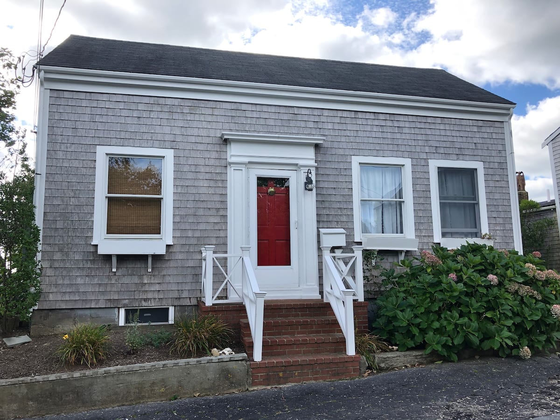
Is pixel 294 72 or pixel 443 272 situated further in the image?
pixel 294 72

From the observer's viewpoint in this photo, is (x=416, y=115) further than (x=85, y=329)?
Yes

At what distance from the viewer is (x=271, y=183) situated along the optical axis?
652cm

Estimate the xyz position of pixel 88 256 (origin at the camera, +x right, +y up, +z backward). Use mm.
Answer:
(-2649, -650, -5805)

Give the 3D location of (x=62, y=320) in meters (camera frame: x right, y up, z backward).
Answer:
(-2.92, -1.49, -5.64)

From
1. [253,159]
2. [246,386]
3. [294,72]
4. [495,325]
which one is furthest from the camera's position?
[294,72]

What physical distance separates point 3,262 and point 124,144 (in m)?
2.20

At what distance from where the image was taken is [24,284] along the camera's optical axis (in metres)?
5.23

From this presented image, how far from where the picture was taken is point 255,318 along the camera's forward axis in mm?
4578

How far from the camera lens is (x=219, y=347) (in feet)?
15.9

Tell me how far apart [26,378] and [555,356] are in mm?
6107

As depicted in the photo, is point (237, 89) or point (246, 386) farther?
point (237, 89)

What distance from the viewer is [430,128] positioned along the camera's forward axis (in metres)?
7.33

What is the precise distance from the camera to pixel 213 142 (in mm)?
6414

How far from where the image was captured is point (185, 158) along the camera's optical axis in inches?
247

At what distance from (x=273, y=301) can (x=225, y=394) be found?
5.52 feet

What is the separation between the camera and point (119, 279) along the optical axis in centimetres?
586

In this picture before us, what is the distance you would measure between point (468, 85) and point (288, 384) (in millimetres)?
6865

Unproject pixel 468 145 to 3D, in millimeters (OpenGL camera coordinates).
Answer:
(3351, 1139, -7434)

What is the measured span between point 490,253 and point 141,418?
4763mm

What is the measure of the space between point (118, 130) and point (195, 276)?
95.1 inches

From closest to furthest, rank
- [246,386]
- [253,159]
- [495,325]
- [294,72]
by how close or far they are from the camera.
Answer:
[246,386], [495,325], [253,159], [294,72]

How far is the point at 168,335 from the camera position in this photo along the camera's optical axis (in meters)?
5.04
